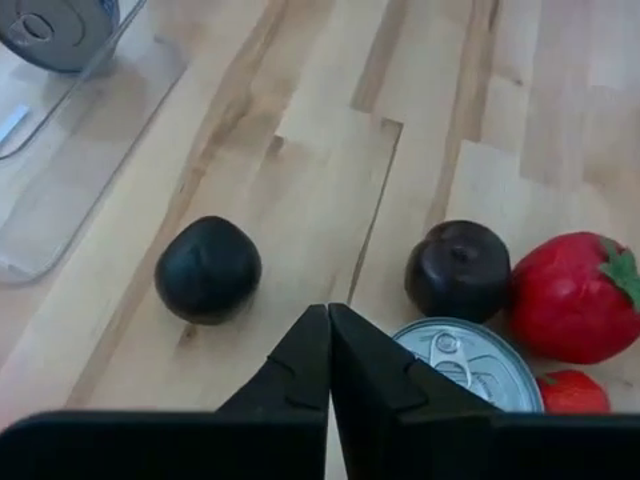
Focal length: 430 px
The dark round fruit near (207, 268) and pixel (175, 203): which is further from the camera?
Pixel (175, 203).
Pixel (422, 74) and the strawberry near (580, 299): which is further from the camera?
Pixel (422, 74).
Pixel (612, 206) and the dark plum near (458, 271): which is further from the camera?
Pixel (612, 206).
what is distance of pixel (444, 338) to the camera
About 22.6 centimeters.
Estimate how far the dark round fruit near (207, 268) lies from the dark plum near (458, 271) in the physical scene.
About 12.7 centimeters.
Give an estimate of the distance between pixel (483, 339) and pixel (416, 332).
About 3.4 centimeters.
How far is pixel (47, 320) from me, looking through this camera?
About 24.2 centimeters.
